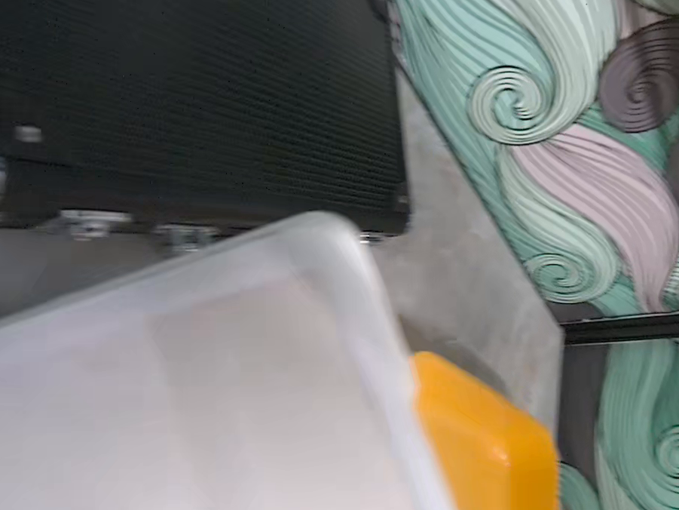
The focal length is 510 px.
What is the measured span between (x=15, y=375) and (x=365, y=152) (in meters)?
0.28

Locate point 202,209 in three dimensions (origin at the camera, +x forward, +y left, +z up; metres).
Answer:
(0.288, 0.068, 0.022)

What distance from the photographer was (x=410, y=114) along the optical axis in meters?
0.58

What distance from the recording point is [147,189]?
0.874ft

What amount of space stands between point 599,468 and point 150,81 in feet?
2.67

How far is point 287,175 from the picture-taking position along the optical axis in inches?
13.27

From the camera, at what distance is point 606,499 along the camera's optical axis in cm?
72.8

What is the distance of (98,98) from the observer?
10.12 inches

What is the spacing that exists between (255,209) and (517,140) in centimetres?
44.1

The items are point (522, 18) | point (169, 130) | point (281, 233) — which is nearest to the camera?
point (281, 233)

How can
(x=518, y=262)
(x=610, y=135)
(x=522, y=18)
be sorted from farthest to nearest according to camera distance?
1. (x=518, y=262)
2. (x=610, y=135)
3. (x=522, y=18)

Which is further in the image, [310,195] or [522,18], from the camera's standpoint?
[522,18]

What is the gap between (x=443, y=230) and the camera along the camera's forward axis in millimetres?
604

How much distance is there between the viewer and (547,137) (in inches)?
24.26

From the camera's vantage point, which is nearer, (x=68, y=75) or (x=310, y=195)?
(x=68, y=75)

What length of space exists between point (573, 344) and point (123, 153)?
2.793 feet

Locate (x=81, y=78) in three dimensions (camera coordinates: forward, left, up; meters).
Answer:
(0.253, 0.108, 0.072)

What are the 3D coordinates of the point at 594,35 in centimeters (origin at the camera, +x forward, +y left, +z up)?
(49.8, -27.0, 21.9)

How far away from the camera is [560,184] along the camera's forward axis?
0.66 meters

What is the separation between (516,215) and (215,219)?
0.56 m

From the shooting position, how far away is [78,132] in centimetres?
24.8

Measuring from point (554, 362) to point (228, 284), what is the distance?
2.715 ft

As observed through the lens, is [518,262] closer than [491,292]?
No
